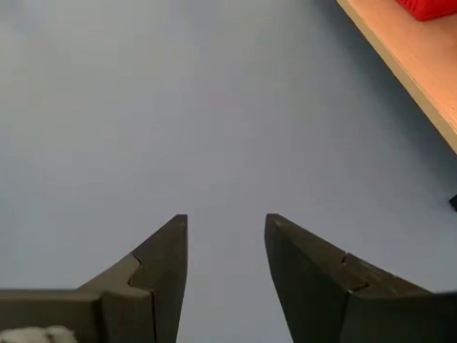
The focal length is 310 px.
Input: In the camera's picture, would you move the gripper up or down to point at the wooden board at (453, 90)? Tell me briefly.
Output: Shift up.
Input: How much farther forward along the tool axis is the wooden board than the fingertips? Tell me briefly.
Output: About 6.4 inches, forward only.
Input: How much lateral travel brings the tool tip in line with the wooden board? Tell me briefly.
Output: Just about 8.0 inches right.
